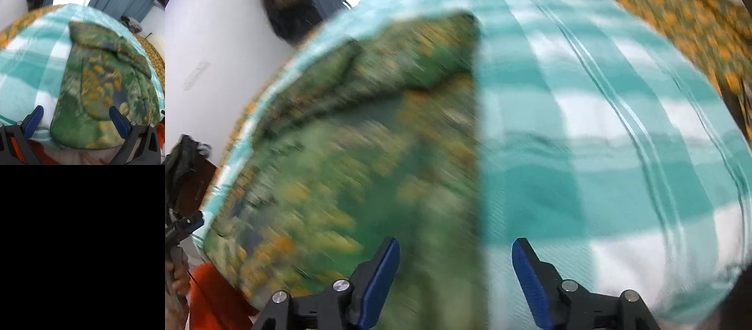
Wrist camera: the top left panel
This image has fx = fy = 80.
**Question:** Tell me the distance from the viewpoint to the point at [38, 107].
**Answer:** 0.088 metres, roughly.

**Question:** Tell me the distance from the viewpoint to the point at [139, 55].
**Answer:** 0.402 metres, roughly.

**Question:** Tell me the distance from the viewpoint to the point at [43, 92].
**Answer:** 0.129 metres, roughly.

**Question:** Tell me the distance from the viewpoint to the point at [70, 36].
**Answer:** 0.239 metres, roughly.

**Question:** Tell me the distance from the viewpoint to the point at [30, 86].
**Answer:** 0.123 metres, roughly.

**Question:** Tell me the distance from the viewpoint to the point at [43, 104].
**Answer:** 0.118 metres, roughly.

